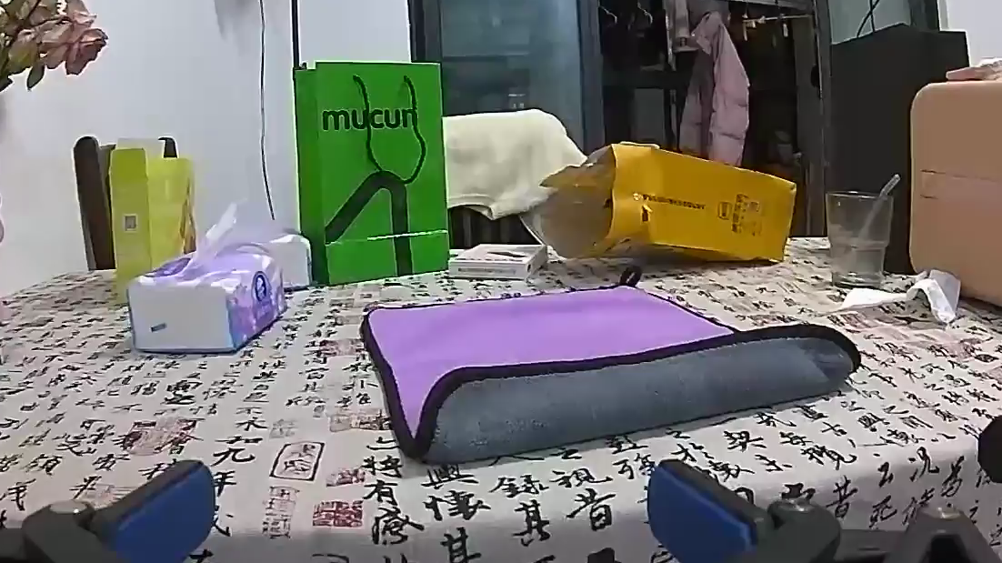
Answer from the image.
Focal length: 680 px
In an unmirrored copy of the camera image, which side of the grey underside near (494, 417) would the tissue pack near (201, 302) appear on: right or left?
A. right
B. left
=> B
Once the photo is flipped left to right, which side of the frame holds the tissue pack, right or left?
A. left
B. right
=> B
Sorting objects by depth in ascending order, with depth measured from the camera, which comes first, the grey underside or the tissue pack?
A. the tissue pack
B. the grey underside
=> B
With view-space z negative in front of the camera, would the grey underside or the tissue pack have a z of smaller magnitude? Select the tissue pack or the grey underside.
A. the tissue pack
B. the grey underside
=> B
